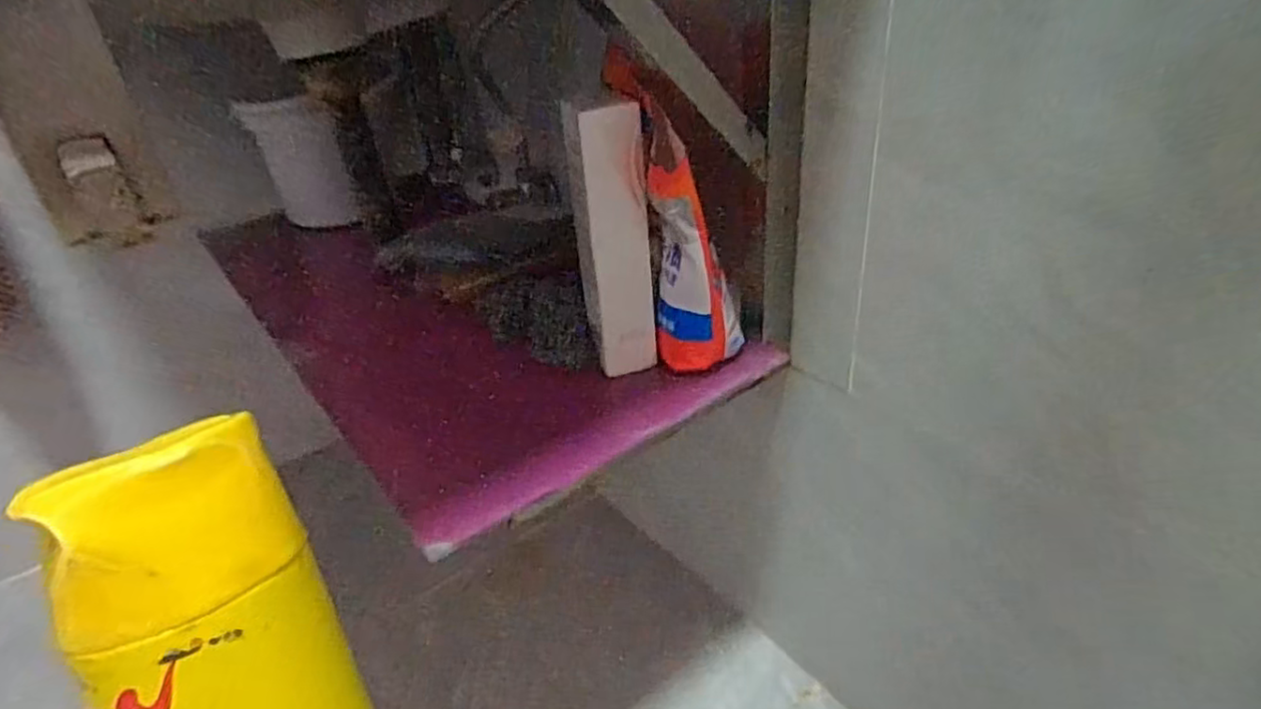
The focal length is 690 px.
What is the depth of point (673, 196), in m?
0.434
